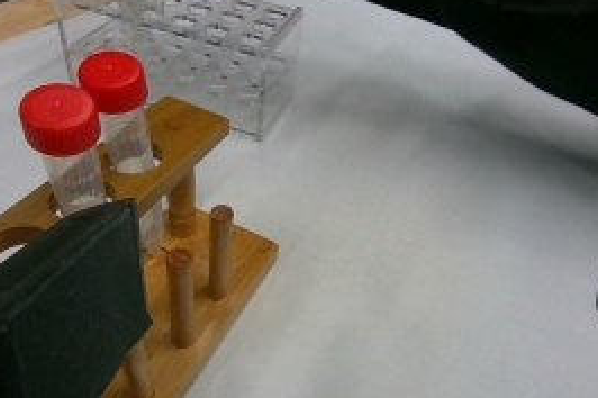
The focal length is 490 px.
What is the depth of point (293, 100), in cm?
40.9
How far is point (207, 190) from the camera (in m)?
0.315
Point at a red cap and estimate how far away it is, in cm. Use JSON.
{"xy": [113, 79], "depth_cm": 15.7}
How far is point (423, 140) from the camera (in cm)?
39.4
